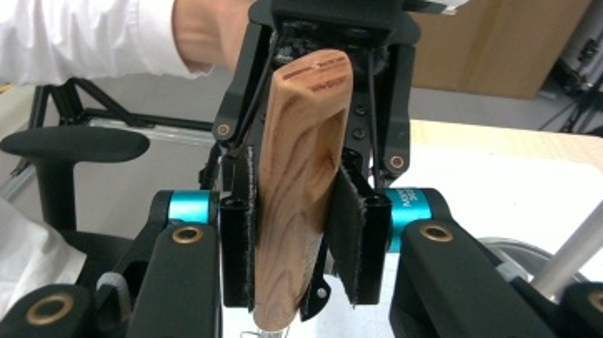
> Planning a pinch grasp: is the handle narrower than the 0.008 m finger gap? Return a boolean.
false
